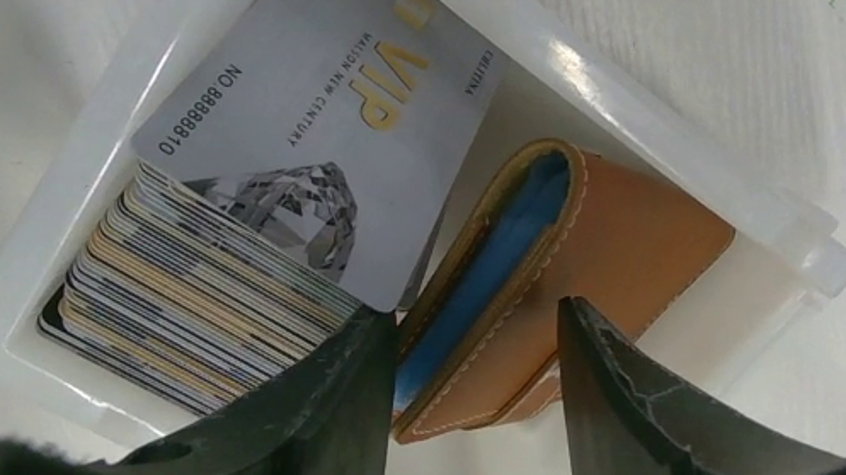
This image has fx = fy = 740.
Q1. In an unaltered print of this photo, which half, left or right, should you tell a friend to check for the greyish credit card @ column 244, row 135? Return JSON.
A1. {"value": "left"}

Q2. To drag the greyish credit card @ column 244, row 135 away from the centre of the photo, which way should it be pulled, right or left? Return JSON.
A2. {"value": "left"}

